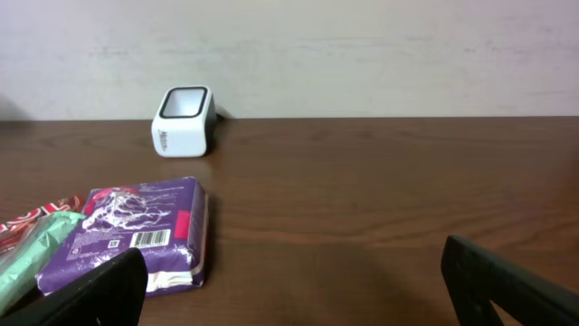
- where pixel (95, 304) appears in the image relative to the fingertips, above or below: below
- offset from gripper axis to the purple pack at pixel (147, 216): left 134 mm / down 93 mm
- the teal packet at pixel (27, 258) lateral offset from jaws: left 247 mm
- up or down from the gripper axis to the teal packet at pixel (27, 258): down
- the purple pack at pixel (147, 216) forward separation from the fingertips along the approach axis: 160 mm
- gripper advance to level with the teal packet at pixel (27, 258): 140 mm
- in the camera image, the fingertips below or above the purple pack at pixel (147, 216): below
